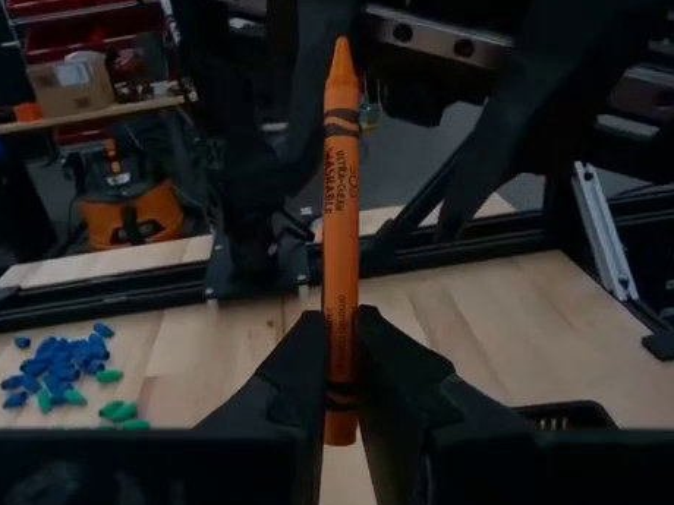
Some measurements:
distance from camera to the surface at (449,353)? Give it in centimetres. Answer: ~45 centimetres
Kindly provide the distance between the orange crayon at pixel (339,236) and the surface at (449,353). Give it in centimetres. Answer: ~37 centimetres
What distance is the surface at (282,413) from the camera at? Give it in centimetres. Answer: ~6 centimetres
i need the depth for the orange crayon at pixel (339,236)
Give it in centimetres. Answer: ~11 centimetres
